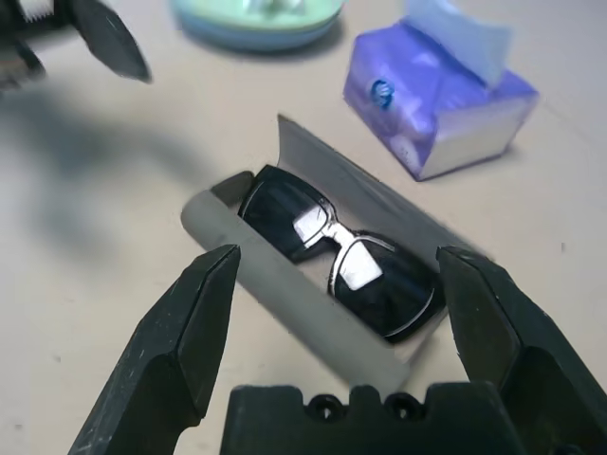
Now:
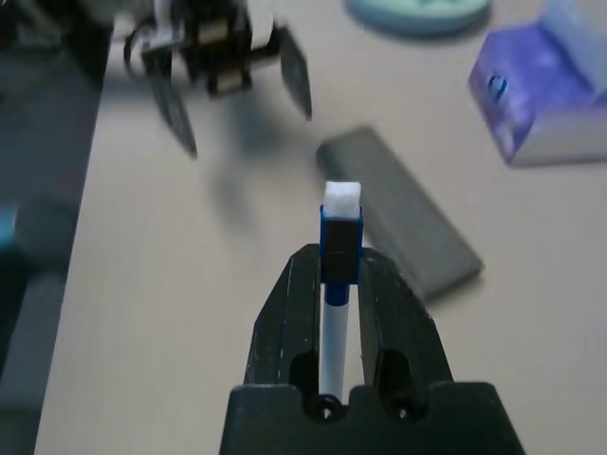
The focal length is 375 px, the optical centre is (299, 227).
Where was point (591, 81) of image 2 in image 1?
[482, 77]
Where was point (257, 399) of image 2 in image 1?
on the gripper
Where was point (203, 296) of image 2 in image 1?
out of view
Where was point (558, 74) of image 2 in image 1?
[442, 74]
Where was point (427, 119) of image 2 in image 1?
hidden
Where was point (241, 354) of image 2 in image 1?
out of view
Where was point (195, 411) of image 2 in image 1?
out of view
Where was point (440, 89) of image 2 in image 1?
[316, 107]
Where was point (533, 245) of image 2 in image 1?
hidden
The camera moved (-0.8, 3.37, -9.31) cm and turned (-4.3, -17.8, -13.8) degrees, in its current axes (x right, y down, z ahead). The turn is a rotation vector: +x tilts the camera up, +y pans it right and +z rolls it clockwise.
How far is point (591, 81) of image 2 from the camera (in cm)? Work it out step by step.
Same point in image 1: (482, 77)
Lens distortion: small
Without the rotation = (482, 77) rotated by (4.3, 17.8, 13.8) degrees = (718, 78)
Parallax in x = 718 - 591 = 127 px
Pixels from centre = 718 - 299 = 419 px
Depth = (focal length × move right - pixels from centre × move ahead) / parallax = (375 × (-0.8) - 419 × (-9.31)) / 127 = (-300 - (-3900.89)) / 127 = 3600.89 / 127 = 28.4 cm
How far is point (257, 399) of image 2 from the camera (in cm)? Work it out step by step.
Same point in image 1: it moves with the camera, so can't triangulate
Depth ≈ 6.3 cm
